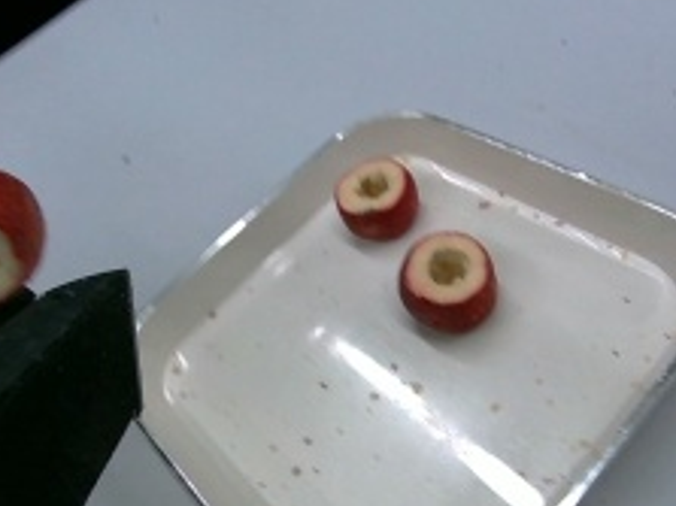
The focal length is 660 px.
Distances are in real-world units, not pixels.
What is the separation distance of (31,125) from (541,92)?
29.6cm

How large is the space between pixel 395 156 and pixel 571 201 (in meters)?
0.077

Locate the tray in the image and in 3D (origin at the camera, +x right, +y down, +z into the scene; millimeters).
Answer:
(616, 222), at (87, -9, 203)

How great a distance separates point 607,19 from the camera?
0.278 m

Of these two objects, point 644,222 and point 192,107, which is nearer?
point 644,222

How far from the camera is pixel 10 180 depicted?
14.5cm

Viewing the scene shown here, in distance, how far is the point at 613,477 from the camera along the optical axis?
0.168 m

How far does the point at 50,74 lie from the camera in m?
0.434

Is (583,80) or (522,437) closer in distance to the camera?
(522,437)

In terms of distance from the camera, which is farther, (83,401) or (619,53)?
(619,53)

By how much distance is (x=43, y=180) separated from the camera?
0.352 meters

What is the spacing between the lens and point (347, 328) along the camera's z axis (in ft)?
0.727

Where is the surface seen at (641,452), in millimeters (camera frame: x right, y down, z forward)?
(79, 52, 169)

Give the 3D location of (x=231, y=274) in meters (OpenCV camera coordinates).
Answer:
(-0.040, 0.008, 0.249)

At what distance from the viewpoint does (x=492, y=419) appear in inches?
7.28

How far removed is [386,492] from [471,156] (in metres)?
0.122

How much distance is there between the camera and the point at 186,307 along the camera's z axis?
0.796 ft

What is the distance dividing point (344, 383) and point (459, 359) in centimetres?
3.7
